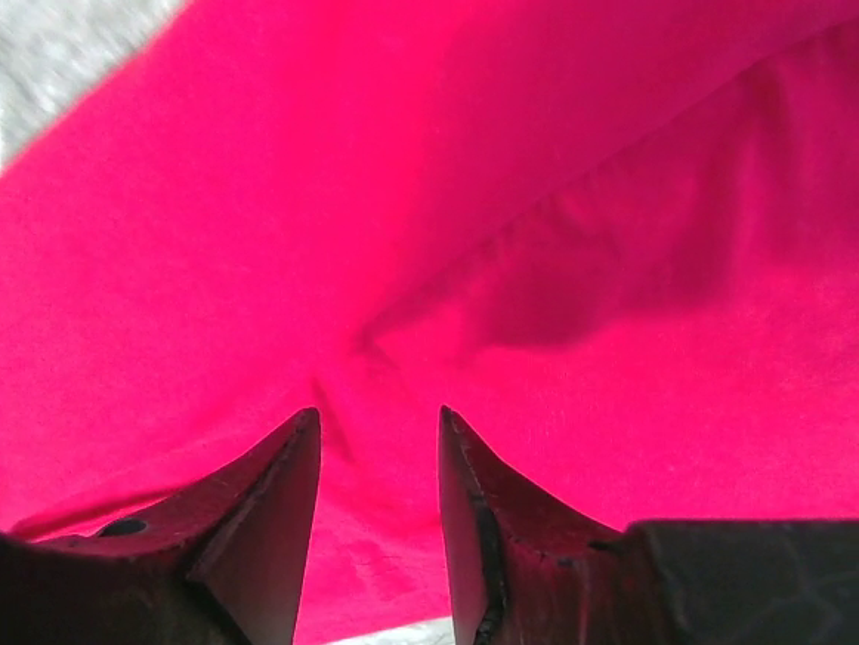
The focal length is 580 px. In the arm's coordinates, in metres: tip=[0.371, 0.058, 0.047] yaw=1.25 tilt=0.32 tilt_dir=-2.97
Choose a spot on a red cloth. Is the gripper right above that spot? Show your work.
Red cloth: at (561, 221)
Spot straight below the gripper: (395, 360)
Offset right in the image ≈ 0.042 m
Offset up in the image ≈ 0.045 m
Image right, in the arm's axes = (cos(yaw), sin(yaw)) = (cos(1.25), sin(1.25)) = (0.315, 0.949)
Image up, in the arm's axes = (-sin(yaw), cos(yaw)) = (-0.949, 0.315)
Move = offset right · image right + offset up · image up = 0.042 · (0.315, 0.949) + 0.045 · (-0.949, 0.315) = (-0.029, 0.054) m
New position = tip + move = (0.371, 0.058) + (-0.029, 0.054) = (0.342, 0.112) m
Distance to move = √((-0.029)² + 0.054²) = 0.061 m
Lined up (within 0.02 m)? 0.061 ≥ 0.02, so no
